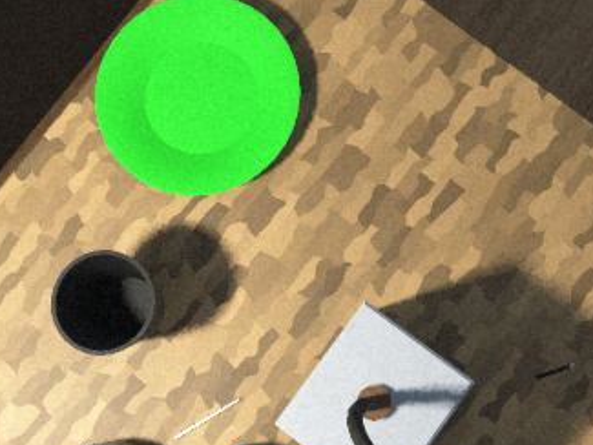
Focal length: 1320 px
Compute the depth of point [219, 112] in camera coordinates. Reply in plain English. I'd say 95.7 centimeters.
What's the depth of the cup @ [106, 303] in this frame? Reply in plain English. Roughly 95.1 centimeters.
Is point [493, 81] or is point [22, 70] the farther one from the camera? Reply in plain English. The farther one is point [22, 70].
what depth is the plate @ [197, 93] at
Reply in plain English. Close to 96.1 centimeters.
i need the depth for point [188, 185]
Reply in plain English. The depth is 94.1 centimeters.
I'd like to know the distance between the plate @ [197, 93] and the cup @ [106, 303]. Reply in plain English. 16.3 centimeters
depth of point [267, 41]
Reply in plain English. It's 94.8 centimeters away.
